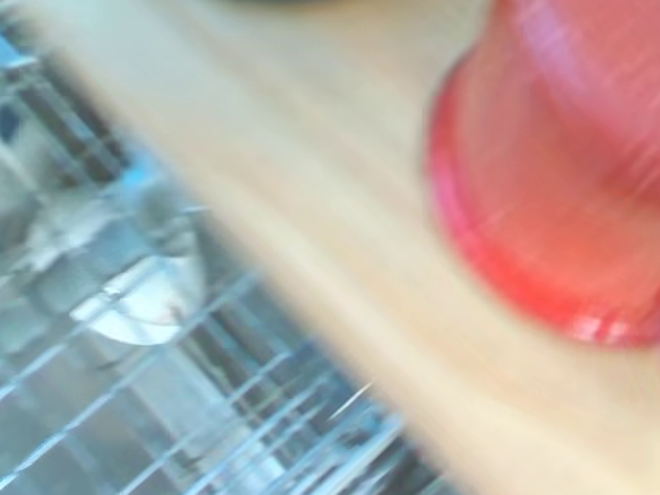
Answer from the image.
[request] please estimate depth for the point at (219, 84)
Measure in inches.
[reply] 9.5 inches.
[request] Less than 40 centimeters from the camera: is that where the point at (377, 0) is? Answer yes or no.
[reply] yes
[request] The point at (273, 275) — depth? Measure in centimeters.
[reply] I'd estimate 22.8 centimeters.
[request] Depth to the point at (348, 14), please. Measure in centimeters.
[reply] Approximately 24.5 centimeters.
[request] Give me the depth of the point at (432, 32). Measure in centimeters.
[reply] Looks like 24.4 centimeters.
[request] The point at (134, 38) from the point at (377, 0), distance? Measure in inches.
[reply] Straight line: 2.5 inches.
